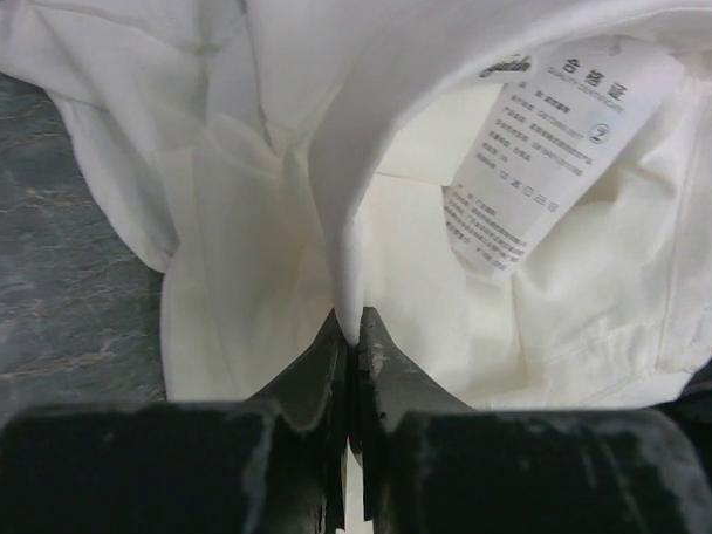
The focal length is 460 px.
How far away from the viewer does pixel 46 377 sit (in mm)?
160

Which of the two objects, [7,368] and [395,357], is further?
[7,368]

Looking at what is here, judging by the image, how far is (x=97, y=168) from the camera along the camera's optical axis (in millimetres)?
166

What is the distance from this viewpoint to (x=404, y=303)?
161mm

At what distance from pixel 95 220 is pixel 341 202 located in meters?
0.11

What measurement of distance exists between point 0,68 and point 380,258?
138 millimetres

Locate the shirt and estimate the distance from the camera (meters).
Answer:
(273, 121), 0.155 meters

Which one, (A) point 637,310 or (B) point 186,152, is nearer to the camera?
(B) point 186,152

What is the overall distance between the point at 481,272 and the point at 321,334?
90 mm

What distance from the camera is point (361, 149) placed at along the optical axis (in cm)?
11.0

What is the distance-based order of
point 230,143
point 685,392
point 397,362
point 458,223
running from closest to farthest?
point 397,362
point 230,143
point 458,223
point 685,392

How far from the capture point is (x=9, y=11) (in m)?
0.14

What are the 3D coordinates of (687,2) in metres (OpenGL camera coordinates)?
(0.090, 0.071, -0.120)

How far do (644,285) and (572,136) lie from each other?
0.08m

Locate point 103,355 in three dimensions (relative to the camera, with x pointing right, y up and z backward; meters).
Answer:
(-0.094, -0.033, -0.170)

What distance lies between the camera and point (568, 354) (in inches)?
7.66

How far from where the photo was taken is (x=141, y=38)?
0.509ft

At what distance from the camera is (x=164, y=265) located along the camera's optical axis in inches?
7.08
